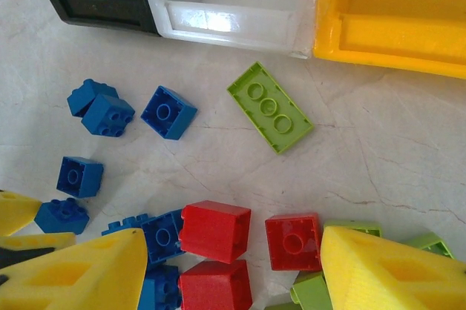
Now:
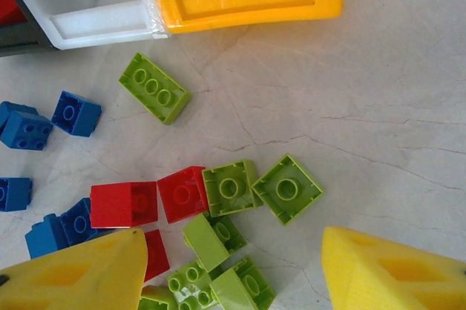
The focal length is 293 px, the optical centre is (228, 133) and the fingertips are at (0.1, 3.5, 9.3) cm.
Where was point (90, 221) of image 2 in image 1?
[178, 240]
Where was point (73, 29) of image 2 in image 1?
[189, 21]
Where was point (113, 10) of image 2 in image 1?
[247, 13]
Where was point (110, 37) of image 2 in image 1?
[231, 41]
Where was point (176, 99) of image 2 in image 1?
[296, 129]
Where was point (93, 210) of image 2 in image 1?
[185, 230]
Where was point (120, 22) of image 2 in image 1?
[251, 29]
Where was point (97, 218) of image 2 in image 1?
[189, 240]
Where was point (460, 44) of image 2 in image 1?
out of view
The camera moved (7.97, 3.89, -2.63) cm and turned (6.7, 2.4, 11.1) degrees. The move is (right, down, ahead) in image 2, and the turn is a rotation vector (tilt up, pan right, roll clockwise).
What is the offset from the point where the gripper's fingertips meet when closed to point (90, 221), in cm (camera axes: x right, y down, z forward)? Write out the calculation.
Match in image 1: (178, 240)
Lens distortion: small
Without the rotation = (178, 240) rotated by (-6.7, -2.4, -11.1) degrees = (189, 291)
Shift in x = 189 - 90 = 99 px
Pixels from centre = 189 - 228 = -39 px
Depth = (focal length * move right - pixels from centre * move ahead) / shift = (293 * 7.97 - (-39) * (-2.63)) / 99 = (2335.21 - 102.57) / 99 = 2232.64 / 99 = 22.6 cm
Right of the camera = (x - centre x) * depth / focal length = (90 - 228) * 22.6 / 293 = -10.6 cm
Down from the camera = (y - centre y) * depth / focal length = (221 - 133) * 22.6 / 293 = 6.8 cm
Offset = (right, down, depth) - fingertips = (-10.6, 6.8, 22.6) - (0.1, 3.5, 9.3) = (-10.7, 3.3, 13.3) cm
If I closed now, would that point be between the fingertips? no
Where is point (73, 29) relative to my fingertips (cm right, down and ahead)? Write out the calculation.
Match in image 1: (189, 21)
Lens distortion: small
Without the rotation = (189, 21) rotated by (-6.7, -2.4, -11.1) degrees = (161, 68)
Shift in x = 161 - 73 = 88 px
Pixels from centre = 161 - 228 = -67 px
Depth = (focal length * move right - pixels from centre * move ahead) / shift = (293 * 7.97 - (-67) * (-2.63)) / 88 = (2335.21 - 176.21) / 88 = 2159 / 88 = 24.5 cm
Right of the camera ≈ -13.1 cm
Down from the camera ≈ -8.8 cm
Offset = (right, down, depth) - fingertips = (-13.1, -8.8, 24.5) - (0.1, 3.5, 9.3) = (-13.2, -12.3, 15.2) cm
If I closed now, would that point be between the fingertips? no
